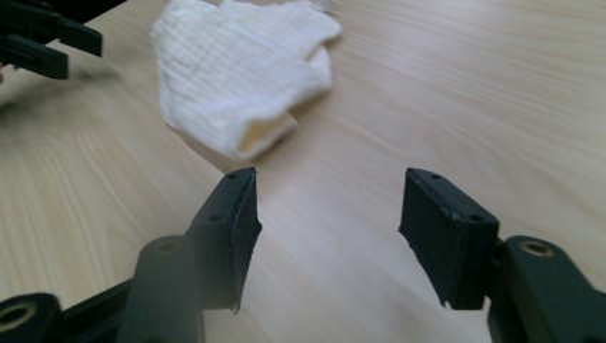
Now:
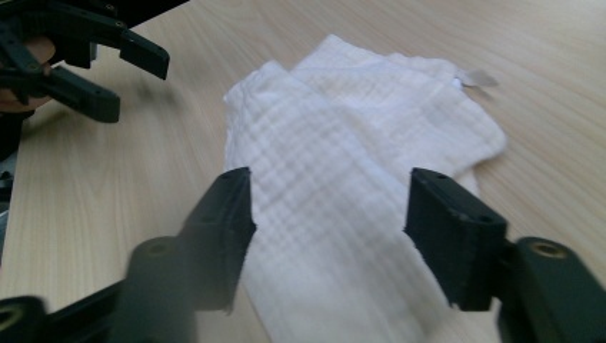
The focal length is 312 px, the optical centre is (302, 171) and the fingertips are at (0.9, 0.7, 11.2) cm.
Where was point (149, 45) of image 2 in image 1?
[83, 27]
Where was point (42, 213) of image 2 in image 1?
[12, 169]
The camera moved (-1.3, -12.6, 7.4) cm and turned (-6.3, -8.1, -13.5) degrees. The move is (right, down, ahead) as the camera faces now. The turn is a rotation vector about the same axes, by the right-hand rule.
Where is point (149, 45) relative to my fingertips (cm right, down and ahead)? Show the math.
In image 1: (83, 27)
Lens distortion: small
With the camera's turn undone = (83, 27) rotated by (6.3, 8.1, 13.5) degrees = (173, -46)
Disparity in y = -46 - 45 = -91 px
Pixels from centre = -46 - 171 = -217 px
Depth = (focal length × move down - pixels from centre × move ahead) / disparity = (312 × (-12.6) - (-217) × 7.4) / (-91) = (-3931.2 - (-1605.8)) / (-91) = -2325.4 / (-91) = 25.6 cm
Right of the camera = (x - centre x) × depth / focal length = (149 - 302) × 25.6 / 312 = -12.6 cm
Down from the camera = (y - centre y) × depth / focal length = (45 - 171) × 25.6 / 312 = -10.3 cm
Offset = (right, down, depth) - fingertips = (-12.6, -10.3, 25.6) - (0.9, 0.7, 11.2) = (-13.5, -11.0, 14.4) cm
Would the fingertips close on that exact spot? no
